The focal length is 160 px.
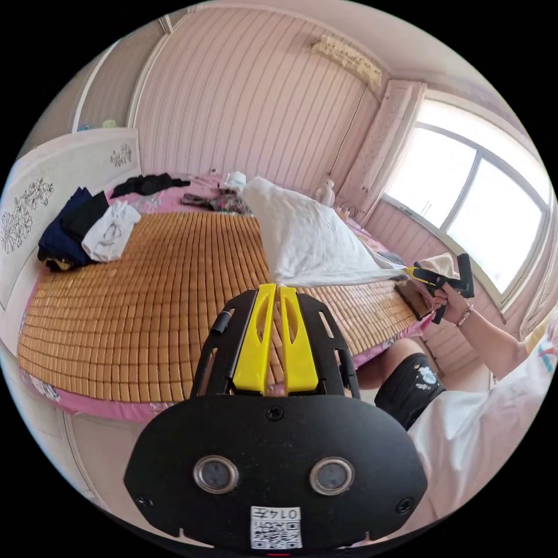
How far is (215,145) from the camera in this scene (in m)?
1.159

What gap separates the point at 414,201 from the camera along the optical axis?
127.8 cm

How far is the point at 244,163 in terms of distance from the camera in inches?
56.02

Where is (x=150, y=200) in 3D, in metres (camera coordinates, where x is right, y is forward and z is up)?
(-0.766, 0.706, 0.496)

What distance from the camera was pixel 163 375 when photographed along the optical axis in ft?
0.751

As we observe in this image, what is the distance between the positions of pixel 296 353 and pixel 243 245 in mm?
576

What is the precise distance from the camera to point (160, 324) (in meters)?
0.295

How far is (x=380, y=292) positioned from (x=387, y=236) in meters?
1.336

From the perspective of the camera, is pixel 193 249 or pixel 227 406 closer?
pixel 227 406

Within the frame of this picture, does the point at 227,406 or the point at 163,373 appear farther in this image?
the point at 163,373

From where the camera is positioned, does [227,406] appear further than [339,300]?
No

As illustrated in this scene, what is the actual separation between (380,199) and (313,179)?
2.862 feet

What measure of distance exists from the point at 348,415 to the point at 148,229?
77.0 centimetres

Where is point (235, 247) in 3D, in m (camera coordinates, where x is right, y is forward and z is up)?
(-0.163, 0.578, 0.135)

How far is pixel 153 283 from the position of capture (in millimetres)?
358

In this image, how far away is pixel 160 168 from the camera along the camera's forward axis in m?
1.074

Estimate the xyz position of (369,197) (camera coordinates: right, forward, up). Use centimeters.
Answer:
(106.4, 161.7, 103.3)

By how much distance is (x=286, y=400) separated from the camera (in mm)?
49

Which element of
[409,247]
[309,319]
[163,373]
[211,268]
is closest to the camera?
[309,319]

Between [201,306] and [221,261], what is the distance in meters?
0.185

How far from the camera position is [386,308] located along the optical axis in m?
0.590

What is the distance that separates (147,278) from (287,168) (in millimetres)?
1893

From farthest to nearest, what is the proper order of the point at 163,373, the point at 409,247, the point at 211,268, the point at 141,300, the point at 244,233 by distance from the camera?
the point at 409,247, the point at 244,233, the point at 211,268, the point at 141,300, the point at 163,373
